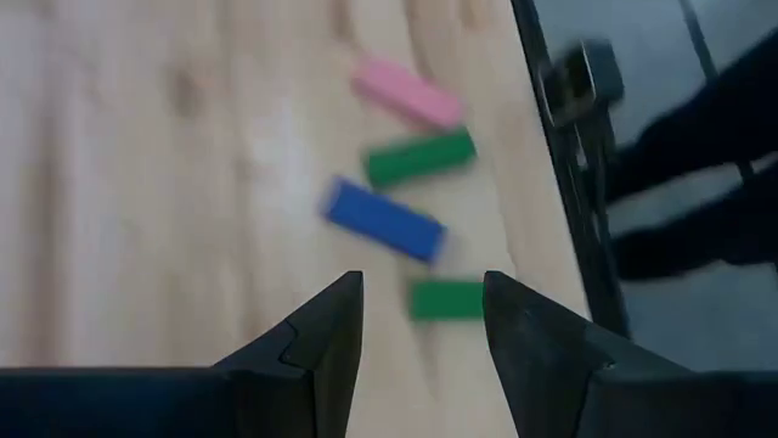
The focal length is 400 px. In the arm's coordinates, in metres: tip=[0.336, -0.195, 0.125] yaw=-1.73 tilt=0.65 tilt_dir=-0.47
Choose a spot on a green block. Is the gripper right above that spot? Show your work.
Green block: at (417, 157)
Going straight down, the gripper lands at: (358, 313)
Error right in the image ≈ 0.036 m
Error up in the image ≈ 0.100 m
Image right, in the arm's axes = (cos(yaw), sin(yaw)) = (cos(-1.73), sin(-1.73)) = (-0.159, -0.987)
Image up, in the arm's axes = (-sin(yaw), cos(yaw)) = (0.987, -0.159)
Move = error right × image right + error up × image up = 0.036 × (-0.159, -0.987) + 0.100 × (0.987, -0.159) = (0.093, -0.051) m
New position = tip + move = (0.336, -0.195) + (0.093, -0.051) = (0.429, -0.246) m
Distance to move = √(0.093² + (-0.051)²) = 0.106 m
Lined up (within 0.02 m)? 0.106 ≥ 0.02, so no
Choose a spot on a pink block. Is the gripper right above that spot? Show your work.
Pink block: at (384, 80)
Going straight down, the gripper lands at: (358, 313)
Error right in the image ≈ 0.013 m
Error up in the image ≈ 0.153 m
Image right, in the arm's axes = (cos(yaw), sin(yaw)) = (cos(-1.73), sin(-1.73)) = (-0.159, -0.987)
Image up, in the arm's axes = (-sin(yaw), cos(yaw)) = (0.987, -0.159)
Move = error right × image right + error up × image up = 0.013 × (-0.159, -0.987) + 0.153 × (0.987, -0.159) = (0.149, -0.037) m
New position = tip + move = (0.336, -0.195) + (0.149, -0.037) = (0.485, -0.232) m
Distance to move = √(0.149² + (-0.037)²) = 0.154 m
Lined up (within 0.02 m)? 0.154 ≥ 0.02, so no
